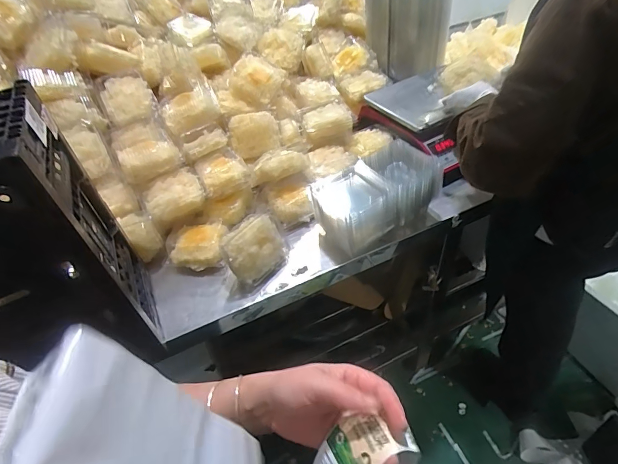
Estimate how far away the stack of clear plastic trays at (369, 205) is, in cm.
77.6
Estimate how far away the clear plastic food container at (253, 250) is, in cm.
71.9
